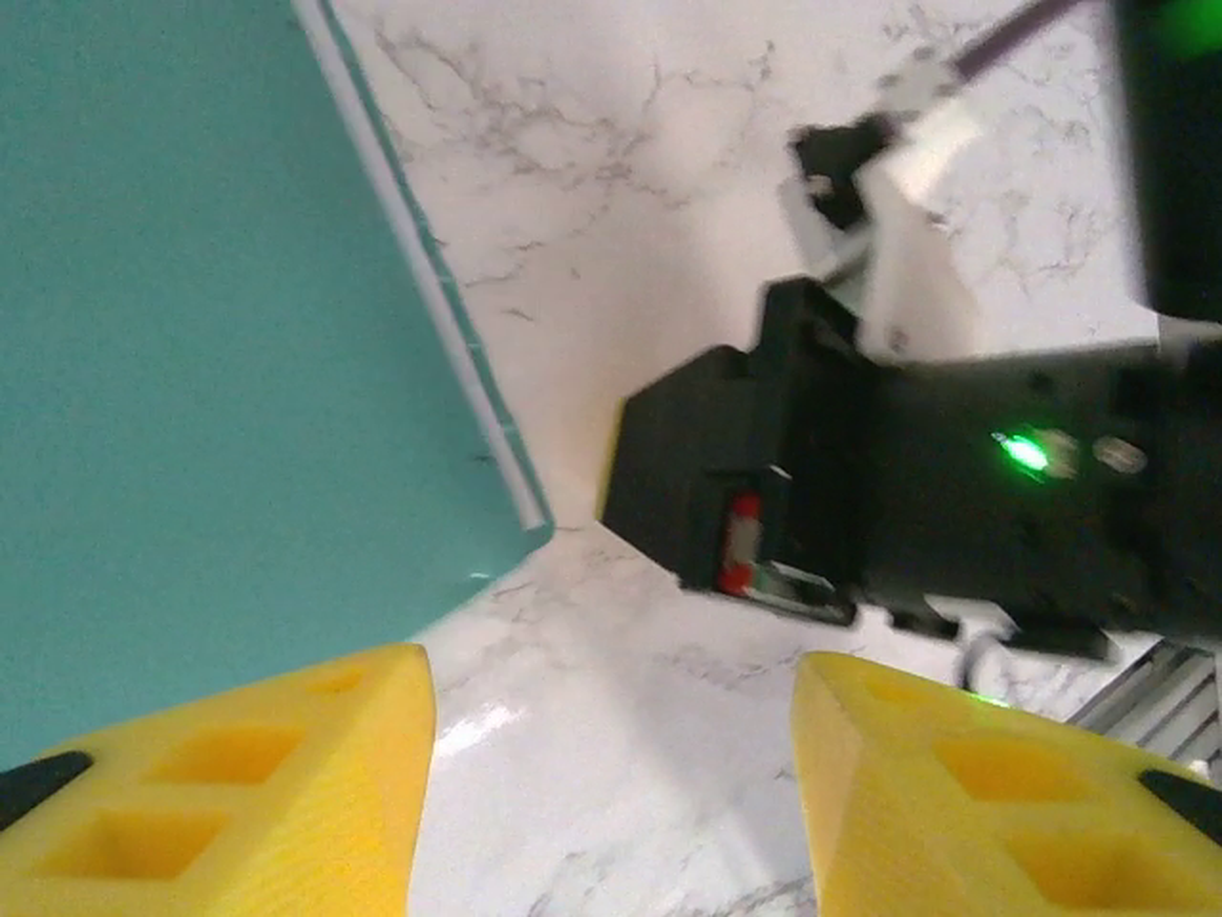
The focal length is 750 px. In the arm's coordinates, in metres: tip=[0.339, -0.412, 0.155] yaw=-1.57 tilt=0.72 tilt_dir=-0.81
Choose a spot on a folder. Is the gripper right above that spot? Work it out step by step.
Folder: pixel (193, 383)
Going straight down, the gripper lands at: (364, 542)
Error right in the image ≈ -0.041 m
Error up in the image ≈ 0.043 m
Image right, in the arm's axes = (cos(yaw), sin(yaw)) = (cos(-1.57), sin(-1.57)) = (0.001, -1.000)
Image up, in the arm's axes = (-sin(yaw), cos(yaw)) = (1.000, 0.001)
Move = error right × image right + error up × image up = -0.041 × (0.001, -1.000) + 0.043 × (1.000, 0.001) = (0.043, 0.041) m
New position = tip + move = (0.339, -0.412) + (0.043, 0.041) = (0.382, -0.371) m
Length of the move = √(0.043² + 0.041²) = 0.059 m
Lined up (within 0.02 m)? 0.059 ≥ 0.02, so no
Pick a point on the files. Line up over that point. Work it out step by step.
Files: pixel (411, 287)
Going straight down, the gripper lands at: (364, 542)
Error right in the image ≈ 0.013 m
Error up in the image ≈ 0.072 m
Image right, in the arm's axes = (cos(yaw), sin(yaw)) = (cos(-1.57), sin(-1.57)) = (0.001, -1.000)
Image up, in the arm's axes = (-sin(yaw), cos(yaw)) = (1.000, 0.001)
Move = error right × image right + error up × image up = 0.013 × (0.001, -1.000) + 0.072 × (1.000, 0.001) = (0.072, -0.013) m
New position = tip + move = (0.339, -0.412) + (0.072, -0.013) = (0.411, -0.425) m
Length of the move = √(0.072² + (-0.013)²) = 0.073 m
Lined up before the move (within 0.02 m)? 0.073 ≥ 0.02, so no
